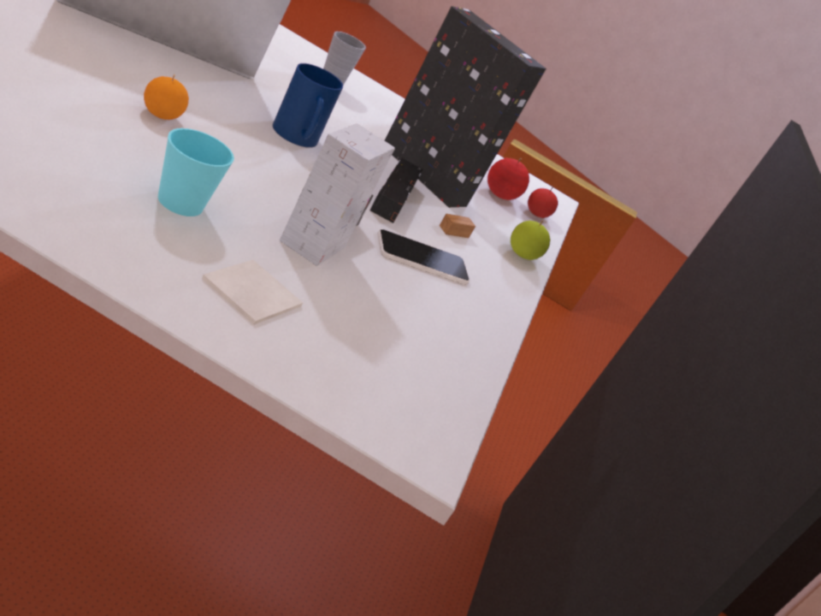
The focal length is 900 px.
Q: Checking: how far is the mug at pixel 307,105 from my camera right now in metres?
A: 1.49 m
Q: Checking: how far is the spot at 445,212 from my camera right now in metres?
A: 1.59 m
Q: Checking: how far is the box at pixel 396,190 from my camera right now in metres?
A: 1.48 m
